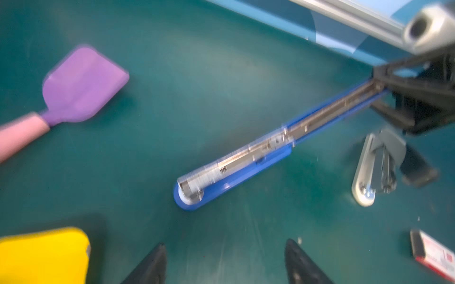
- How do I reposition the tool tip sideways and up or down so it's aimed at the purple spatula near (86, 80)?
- 6.3 inches to the left and 3.1 inches up
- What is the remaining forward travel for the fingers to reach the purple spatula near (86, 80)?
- about 5.7 inches
